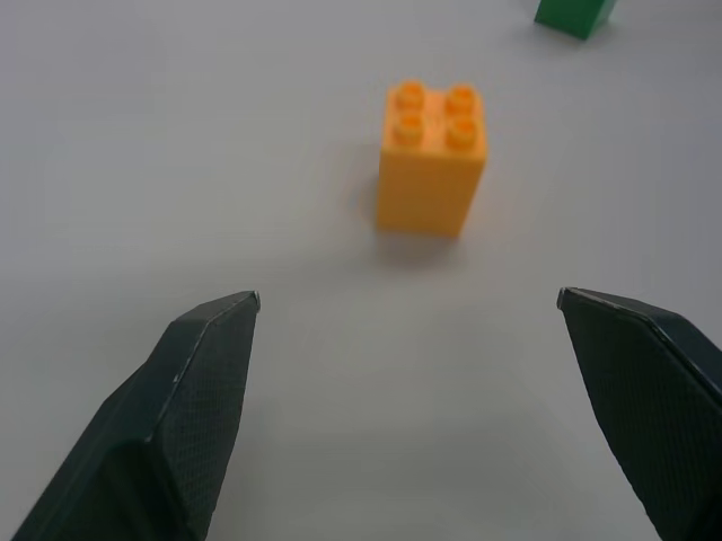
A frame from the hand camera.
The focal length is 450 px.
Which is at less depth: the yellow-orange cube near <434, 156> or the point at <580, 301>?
the point at <580, 301>

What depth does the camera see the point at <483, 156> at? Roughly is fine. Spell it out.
one hundred thirty-two millimetres

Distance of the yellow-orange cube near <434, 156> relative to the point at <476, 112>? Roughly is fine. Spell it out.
twenty-three millimetres

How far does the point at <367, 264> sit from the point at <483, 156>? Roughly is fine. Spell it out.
forty-eight millimetres

